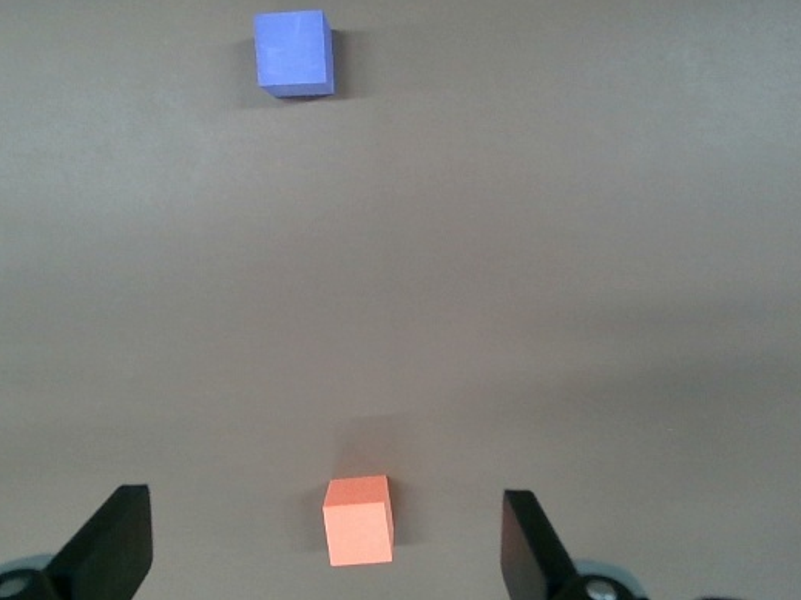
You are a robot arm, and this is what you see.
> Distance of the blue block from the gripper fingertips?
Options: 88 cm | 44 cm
44 cm
